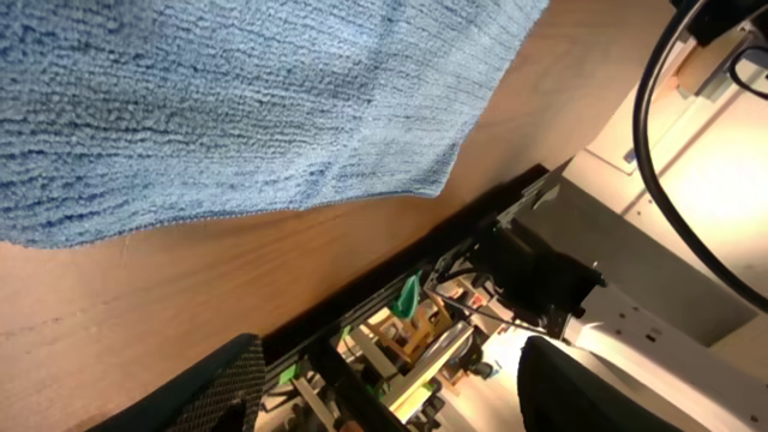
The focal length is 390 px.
Query: Say the depth of the blue cloth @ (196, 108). (Unit: cm)
Result: It's roughly 13.2 centimeters from the lens.
Query: In this camera frame, is the blue cloth above or below where the gripper is pointing, i.e. should it move up or down?
Result: Up, in the camera frame.
Query: Is the blue cloth located at the right of the gripper, in this picture?
Result: No.
